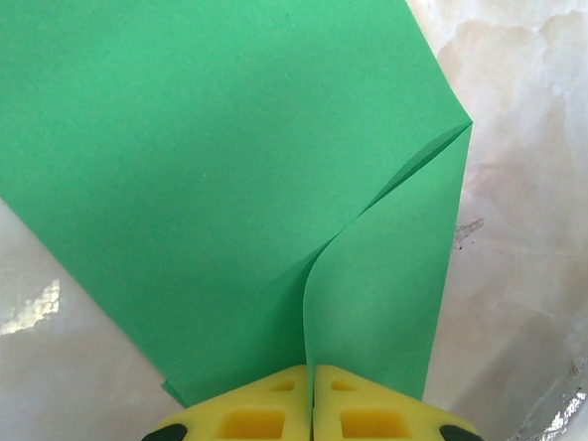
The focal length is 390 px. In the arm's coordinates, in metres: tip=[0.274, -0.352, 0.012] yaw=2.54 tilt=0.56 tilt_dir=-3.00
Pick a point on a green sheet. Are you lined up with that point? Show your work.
Green sheet: at (210, 156)
Where the gripper would land: (313, 384)
Error right in the picture ≈ -0.023 m
Error up in the picture ≈ 0.053 m
Picture right, in the arm's axes = (cos(yaw), sin(yaw)) = (cos(2.54), sin(2.54)) = (-0.824, 0.566)
Picture up, in the arm's axes = (-sin(yaw), cos(yaw)) = (-0.566, -0.824)
Move = error right · picture right + error up · picture up = -0.023 · (-0.824, 0.566) + 0.053 · (-0.566, -0.824) = (-0.011, -0.057) m
New position = tip + move = (0.274, -0.352) + (-0.011, -0.057) = (0.263, -0.409) m
Length of the move = √((-0.011)² + (-0.057)²) = 0.058 m
Lined up (within 0.02 m)? 0.058 ≥ 0.02, so no
